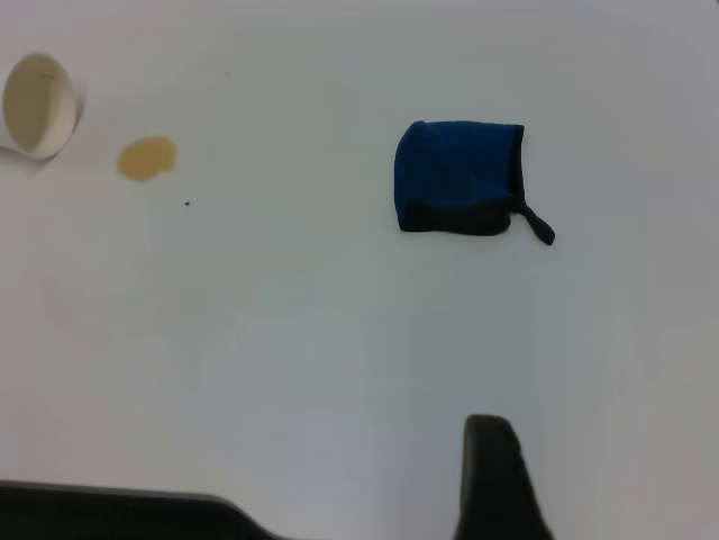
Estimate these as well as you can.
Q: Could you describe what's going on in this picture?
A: A folded blue cloth with black edging lies on a pale surface, seen from above. Off to the left, a white cup is tipped on its side near a yellowish-brown stain. Dark parts, probably the gripper's, show along the bottom edge.
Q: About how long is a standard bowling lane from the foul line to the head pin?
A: About 18 metres (60 feet)
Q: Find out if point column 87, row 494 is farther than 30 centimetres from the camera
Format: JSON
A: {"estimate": true}
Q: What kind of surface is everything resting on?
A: Everything is on a plain, smooth, whitish surface that looks like a tabletop.
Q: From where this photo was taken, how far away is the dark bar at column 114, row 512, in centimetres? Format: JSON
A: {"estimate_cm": 46.2}
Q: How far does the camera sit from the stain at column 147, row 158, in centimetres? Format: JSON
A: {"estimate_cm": 62.6}
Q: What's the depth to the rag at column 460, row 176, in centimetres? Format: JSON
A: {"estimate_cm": 60.9}
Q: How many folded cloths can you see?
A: There is one folded cloth.
